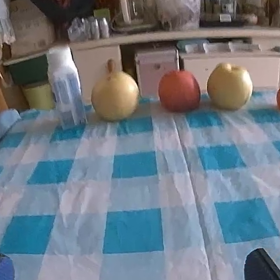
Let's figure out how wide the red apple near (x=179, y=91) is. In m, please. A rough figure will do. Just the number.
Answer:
0.07
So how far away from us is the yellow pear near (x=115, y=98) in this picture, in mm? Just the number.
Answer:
447
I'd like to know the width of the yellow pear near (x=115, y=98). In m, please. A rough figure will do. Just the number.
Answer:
0.08
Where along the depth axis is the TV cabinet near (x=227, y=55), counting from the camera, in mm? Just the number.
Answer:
1330
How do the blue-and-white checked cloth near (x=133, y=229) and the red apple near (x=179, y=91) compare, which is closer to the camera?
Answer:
blue-and-white checked cloth
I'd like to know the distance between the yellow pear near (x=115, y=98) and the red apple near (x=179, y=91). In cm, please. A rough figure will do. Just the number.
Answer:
10
